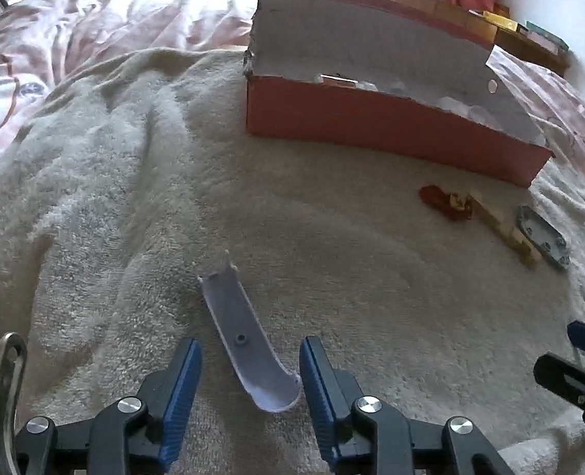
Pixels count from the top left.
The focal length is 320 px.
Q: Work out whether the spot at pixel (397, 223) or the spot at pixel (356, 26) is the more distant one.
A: The spot at pixel (356, 26)
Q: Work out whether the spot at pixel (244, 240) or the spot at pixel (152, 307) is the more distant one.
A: The spot at pixel (244, 240)
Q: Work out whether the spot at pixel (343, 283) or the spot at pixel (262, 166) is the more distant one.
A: The spot at pixel (262, 166)
